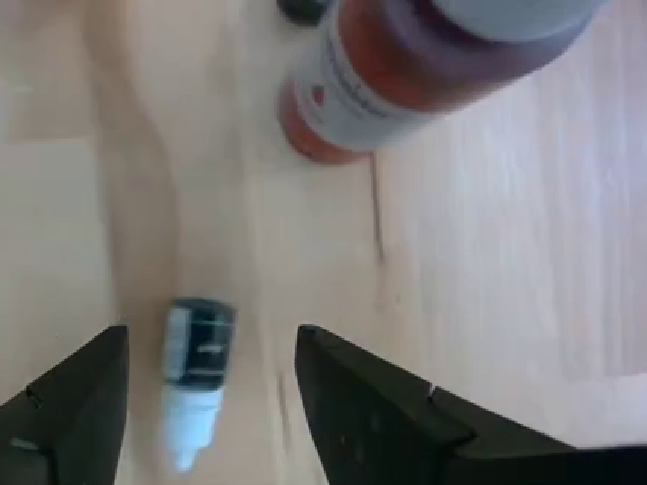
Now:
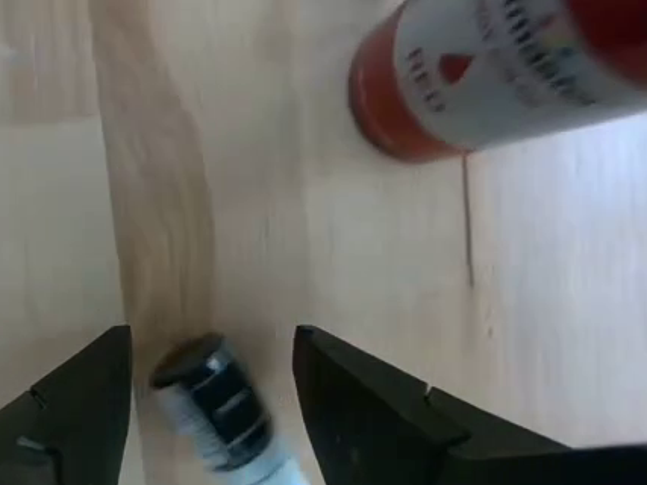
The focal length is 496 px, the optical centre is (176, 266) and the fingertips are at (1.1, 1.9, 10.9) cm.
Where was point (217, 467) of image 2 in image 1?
[176, 379]
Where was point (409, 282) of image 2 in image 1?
[330, 257]
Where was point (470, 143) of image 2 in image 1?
[354, 145]
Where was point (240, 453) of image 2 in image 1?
[201, 381]
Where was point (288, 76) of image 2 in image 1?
[233, 102]
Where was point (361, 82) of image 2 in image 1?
[284, 105]
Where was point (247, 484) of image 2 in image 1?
[199, 406]
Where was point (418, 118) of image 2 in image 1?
[315, 129]
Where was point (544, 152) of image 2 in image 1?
[434, 147]
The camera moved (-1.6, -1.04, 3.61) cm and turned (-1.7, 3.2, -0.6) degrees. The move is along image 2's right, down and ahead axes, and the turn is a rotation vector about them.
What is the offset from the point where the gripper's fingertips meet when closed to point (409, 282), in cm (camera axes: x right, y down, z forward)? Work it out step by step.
Same point in image 1: (330, 257)
Lens distortion: small
Without the rotation = (330, 257) rotated by (1.7, -3.2, 0.6) degrees = (300, 244)
Parallax in x = 300 - 409 = -109 px
Pixels from centre = 300 - 176 = 124 px
Depth = (focal length * move right - pixels from centre * move ahead) / parallax = (496 * (-1.6) - 124 * 3.61) / (-109) = (-793.6 - 447.64) / (-109) = -1241.24 / (-109) = 11.4 cm
Right of the camera = (x - centre x) * depth / focal length = (409 - 176) * 11.4 / 496 = 5.4 cm
Down from the camera = (y - centre y) * depth / focal length = (282 - 266) * 11.4 / 496 = 0.4 cm
From the fingertips = (right, down, depth) - fingertips = (5.4, 0.4, 11.4) - (1.1, 1.9, 10.9) = (4.3, -1.5, 0.5) cm
Between the fingers? maybe
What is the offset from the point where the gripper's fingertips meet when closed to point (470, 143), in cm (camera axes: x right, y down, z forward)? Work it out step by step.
Same point in image 1: (354, 145)
Lens distortion: small
Without the rotation = (354, 145) rotated by (1.7, -3.2, 0.6) degrees = (326, 133)
Parallax in x = 326 - 470 = -144 px
Pixels from centre = 326 - 176 = 150 px
Depth = (focal length * move right - pixels from centre * move ahead) / parallax = (496 * (-1.6) - 150 * 3.61) / (-144) = (-793.6 - 541.5) / (-144) = -1335.1 / (-144) = 9.3 cm
Right of the camera = (x - centre x) * depth / focal length = (470 - 176) * 9.3 / 496 = 5.5 cm
Down from the camera = (y - centre y) * depth / focal length = (143 - 266) * 9.3 / 496 = -2.3 cm
From the fingertips = (right, down, depth) - fingertips = (5.5, -2.3, 9.3) - (1.1, 1.9, 10.9) = (4.4, -4.2, -1.6) cm
Between the fingers? no
